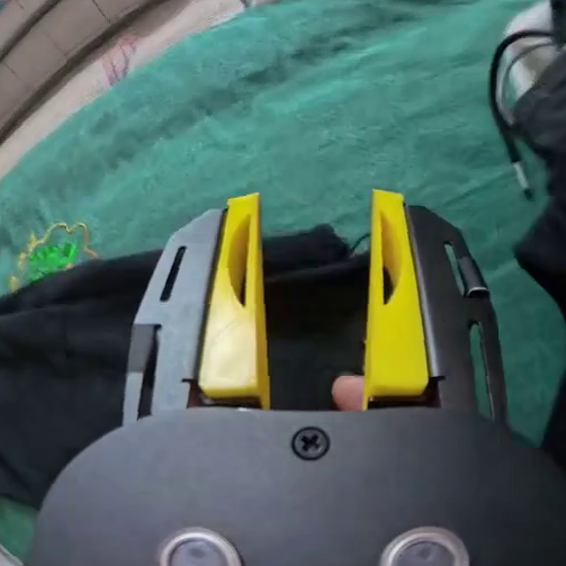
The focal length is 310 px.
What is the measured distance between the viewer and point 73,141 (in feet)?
3.440

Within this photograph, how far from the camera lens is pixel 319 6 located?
0.724 m

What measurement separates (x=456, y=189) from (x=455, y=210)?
44 millimetres

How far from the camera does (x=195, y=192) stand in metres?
0.739

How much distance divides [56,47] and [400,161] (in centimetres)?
341.2

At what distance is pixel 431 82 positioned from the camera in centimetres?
56.0

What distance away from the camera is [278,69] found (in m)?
0.739

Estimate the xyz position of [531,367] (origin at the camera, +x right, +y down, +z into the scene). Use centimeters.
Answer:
(38.7, 15.9, 40.8)

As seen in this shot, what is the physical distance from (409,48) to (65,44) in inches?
127.23

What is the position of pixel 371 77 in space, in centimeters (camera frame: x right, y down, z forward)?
(21.1, -48.8, 62.5)

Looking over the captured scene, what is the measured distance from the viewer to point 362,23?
0.663 meters

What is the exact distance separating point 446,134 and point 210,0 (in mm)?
1356

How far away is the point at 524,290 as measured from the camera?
433 mm

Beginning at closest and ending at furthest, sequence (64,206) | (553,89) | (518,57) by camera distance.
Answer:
1. (553,89)
2. (518,57)
3. (64,206)

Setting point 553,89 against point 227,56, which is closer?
point 553,89

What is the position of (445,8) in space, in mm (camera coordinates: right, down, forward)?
(452, -748, 575)

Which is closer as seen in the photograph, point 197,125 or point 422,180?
point 422,180

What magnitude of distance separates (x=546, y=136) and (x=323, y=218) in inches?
16.21

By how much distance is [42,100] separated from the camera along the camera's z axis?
2265 mm

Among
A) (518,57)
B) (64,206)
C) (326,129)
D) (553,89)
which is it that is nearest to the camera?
(553,89)

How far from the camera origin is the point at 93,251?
85.0cm

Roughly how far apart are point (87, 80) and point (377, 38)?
5.223 ft

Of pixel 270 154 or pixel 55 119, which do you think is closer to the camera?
pixel 270 154
